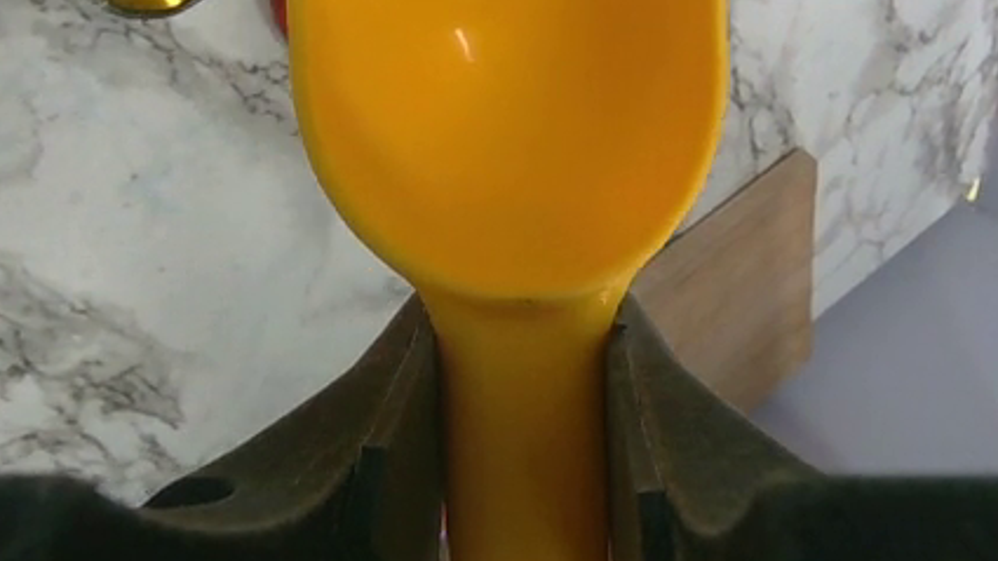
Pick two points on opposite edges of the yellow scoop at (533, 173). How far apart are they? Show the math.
Physical size ~ 5.0 cm
Endpoints: (320, 173), (703, 173)
Size in the image = 703 - 320 = 383 px
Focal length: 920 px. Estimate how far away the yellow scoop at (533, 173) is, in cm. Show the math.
Distance from the camera = focal length * physical size / size in the image = 920 * 5.0 / 383 = 12.0 cm
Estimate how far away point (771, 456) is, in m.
0.08
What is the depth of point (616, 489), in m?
0.10
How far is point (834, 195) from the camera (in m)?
0.54
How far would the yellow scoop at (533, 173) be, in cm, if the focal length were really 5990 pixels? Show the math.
Distance from the camera = focal length * physical size / size in the image = 5990 * 5.0 / 383 = 78.2 cm
